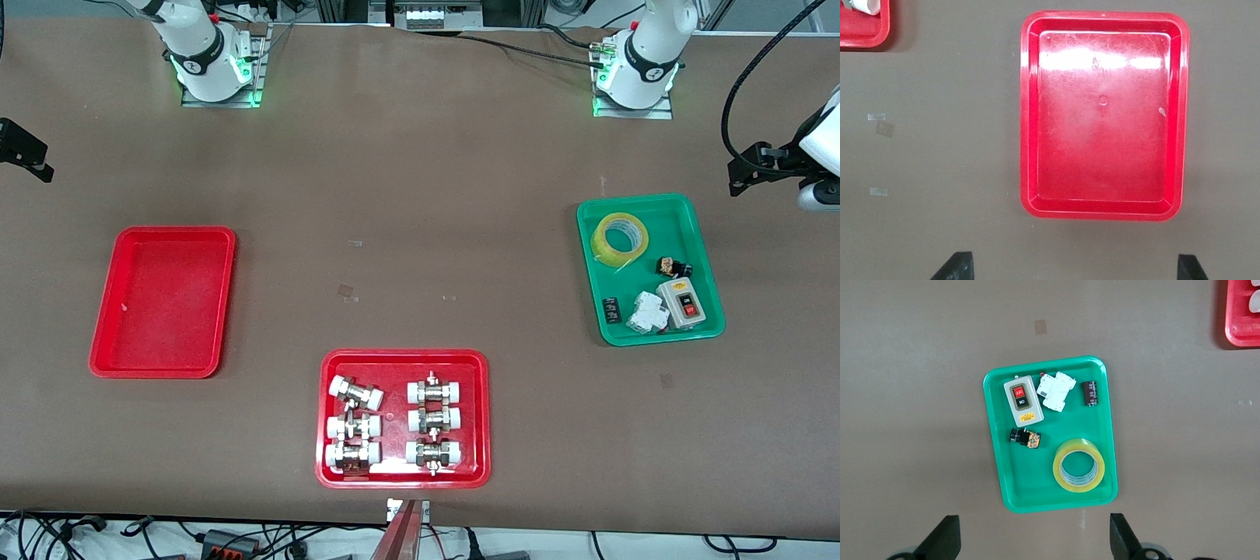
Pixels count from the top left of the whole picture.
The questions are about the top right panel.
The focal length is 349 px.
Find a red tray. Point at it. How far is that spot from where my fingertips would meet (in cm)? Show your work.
Where the fingertips would meet: at (1079, 262), depth: about 16.4 cm
Red tray: at (1102, 126), depth: about 58.3 cm
Forward = object depth - fingertip depth = 58.3 - 16.4 = 41.9 cm
Right of the fingertips: about 1.1 cm
Down from the fingertips: about -7.6 cm
Straight-line distance = sqrt(forward^2 + right^2 + down^2) = sqrt(41.9^2 + 1.1^2 + (-7.6)^2) = 42.6 cm
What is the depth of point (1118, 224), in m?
0.599
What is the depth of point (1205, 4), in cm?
56.1
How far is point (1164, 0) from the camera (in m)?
0.562
